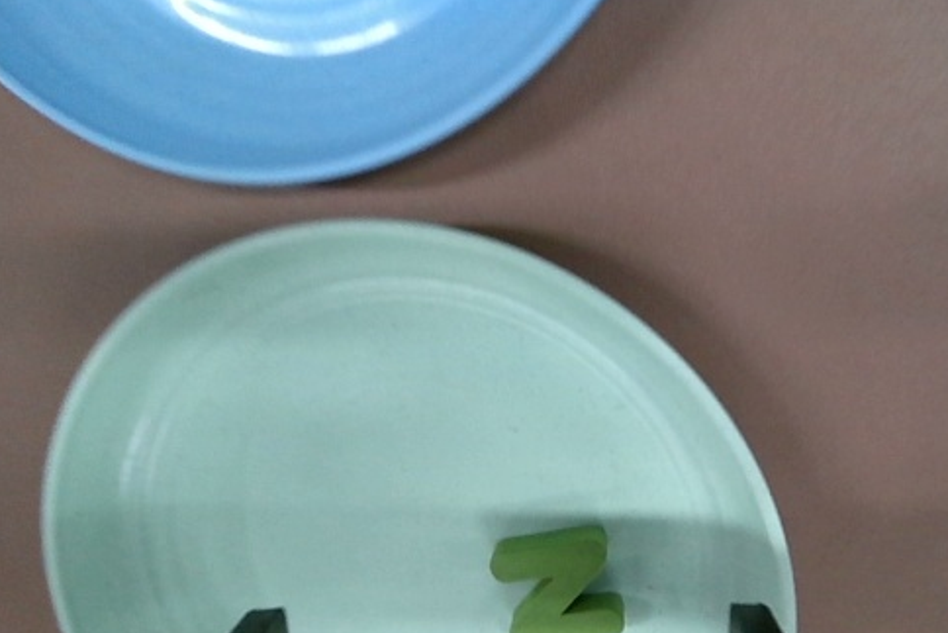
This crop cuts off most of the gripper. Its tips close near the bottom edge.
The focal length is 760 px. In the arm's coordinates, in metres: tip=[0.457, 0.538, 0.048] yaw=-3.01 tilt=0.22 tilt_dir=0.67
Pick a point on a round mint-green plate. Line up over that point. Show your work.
Round mint-green plate: pixel (324, 398)
Where the gripper would land: (543, 544)
Error right in the image ≈ -0.061 m
Error up in the image ≈ 0.035 m
Image right, in the arm's axes = (cos(yaw), sin(yaw)) = (cos(-3.01), sin(-3.01)) = (-0.991, -0.131)
Image up, in the arm's axes = (-sin(yaw), cos(yaw)) = (0.131, -0.991)
Move = error right · image right + error up · image up = -0.061 · (-0.991, -0.131) + 0.035 · (0.131, -0.991) = (0.065, -0.027) m
New position = tip + move = (0.457, 0.538) + (0.065, -0.027) = (0.522, 0.511) m
Length of the move = √(0.065² + (-0.027)²) = 0.070 m
Lined up already (within 0.02 m)? 0.070 ≥ 0.02, so no
